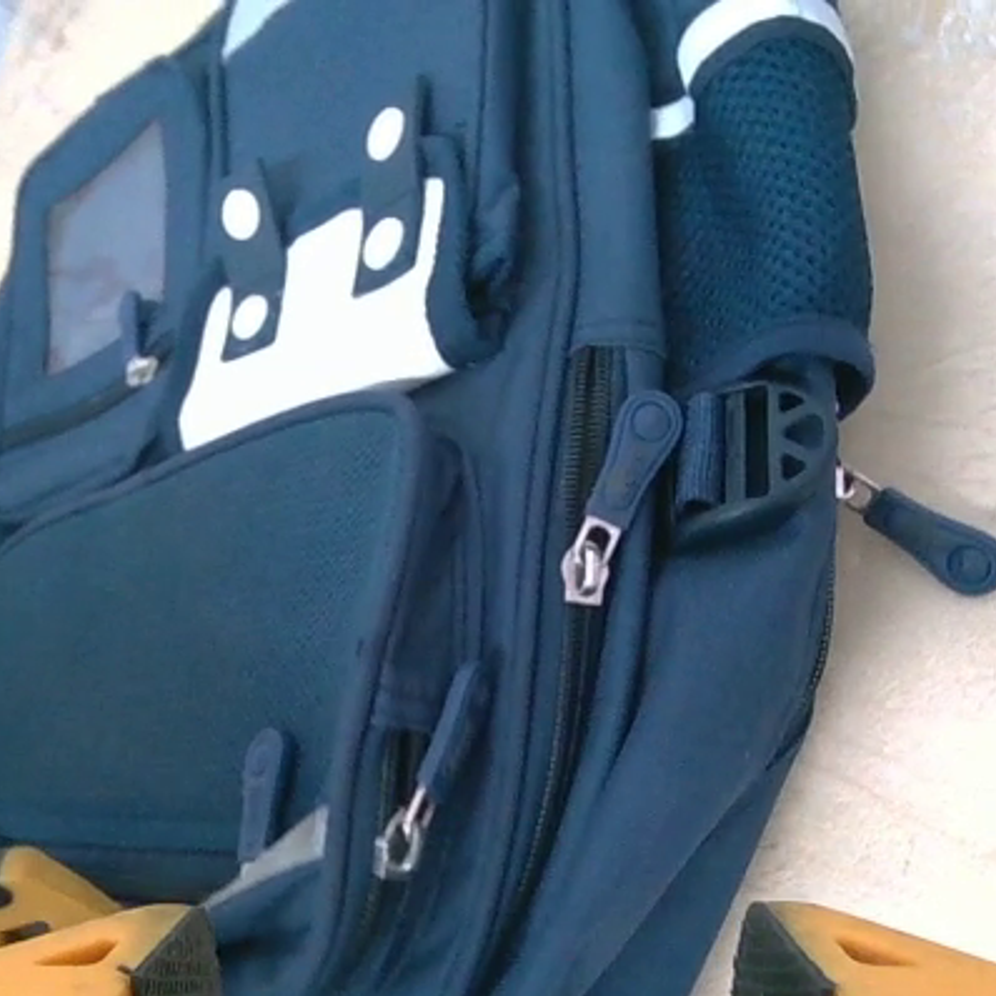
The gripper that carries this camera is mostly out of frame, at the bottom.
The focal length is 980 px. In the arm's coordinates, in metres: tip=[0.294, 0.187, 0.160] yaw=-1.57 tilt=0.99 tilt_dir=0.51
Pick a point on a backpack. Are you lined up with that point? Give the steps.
Backpack: pixel (228, 601)
Where the gripper would land if lowered straight down: (903, 964)
Gap right in the picture: about -0.121 m
Gap up in the picture: about 0.083 m
Picture right, in the arm's axes = (cos(yaw), sin(yaw)) = (cos(-1.57), sin(-1.57)) = (0.001, -1.000)
Picture up, in the arm's axes = (-sin(yaw), cos(yaw)) = (1.000, 0.001)
Move = gap right * picture right + gap up * picture up = -0.121 * (0.001, -1.000) + 0.083 * (1.000, 0.001) = (0.083, 0.121) m
Goal = tip + move = (0.294, 0.187) + (0.083, 0.121) = (0.377, 0.308) m
Distance to move = sqrt(0.083^2 + 0.121^2) = 0.147 m
Lined up (within 0.02 m)? 0.147 >= 0.02, so no
